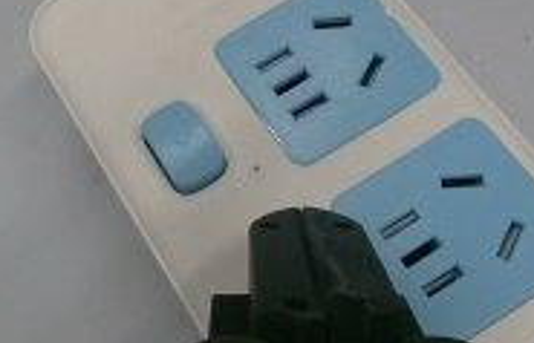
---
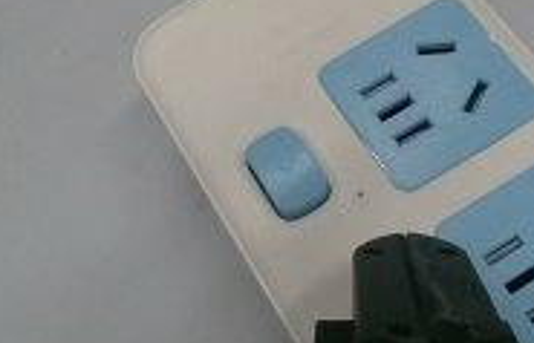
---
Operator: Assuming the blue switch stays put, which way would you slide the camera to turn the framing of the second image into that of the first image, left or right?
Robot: Right.
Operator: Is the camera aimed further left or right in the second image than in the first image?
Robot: Left.
